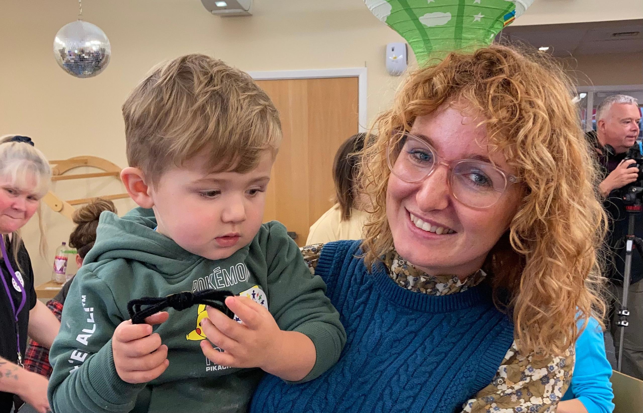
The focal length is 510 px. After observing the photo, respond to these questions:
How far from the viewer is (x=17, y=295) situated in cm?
213

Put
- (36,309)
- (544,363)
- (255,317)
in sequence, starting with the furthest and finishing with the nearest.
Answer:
(36,309)
(544,363)
(255,317)

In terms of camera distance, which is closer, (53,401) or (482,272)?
(53,401)

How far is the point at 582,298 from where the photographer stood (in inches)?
40.3

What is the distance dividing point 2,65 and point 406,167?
5.46m

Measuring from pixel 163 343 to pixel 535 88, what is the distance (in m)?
0.83

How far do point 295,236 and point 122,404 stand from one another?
3.99 meters

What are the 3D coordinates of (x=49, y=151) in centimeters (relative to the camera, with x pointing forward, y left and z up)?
(518, 274, 55)

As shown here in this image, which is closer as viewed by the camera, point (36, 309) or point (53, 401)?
point (53, 401)

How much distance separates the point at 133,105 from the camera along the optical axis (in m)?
0.96

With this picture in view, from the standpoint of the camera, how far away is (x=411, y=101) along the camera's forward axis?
40.9 inches

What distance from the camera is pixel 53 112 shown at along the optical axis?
5.15 meters

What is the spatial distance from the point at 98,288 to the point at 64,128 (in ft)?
15.9

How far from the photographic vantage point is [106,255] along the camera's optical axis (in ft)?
3.10

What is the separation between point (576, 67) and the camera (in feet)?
25.4

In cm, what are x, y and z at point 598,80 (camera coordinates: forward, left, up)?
(822, -443, 202)

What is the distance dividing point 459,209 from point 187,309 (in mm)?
543

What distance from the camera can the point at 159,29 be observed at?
4820 millimetres

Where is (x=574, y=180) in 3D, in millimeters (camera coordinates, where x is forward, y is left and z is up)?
(992, -488, 50)

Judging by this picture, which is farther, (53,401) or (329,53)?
(329,53)

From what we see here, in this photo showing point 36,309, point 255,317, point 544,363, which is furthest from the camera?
point 36,309

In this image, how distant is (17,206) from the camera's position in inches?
87.0

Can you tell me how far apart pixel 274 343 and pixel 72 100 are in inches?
198
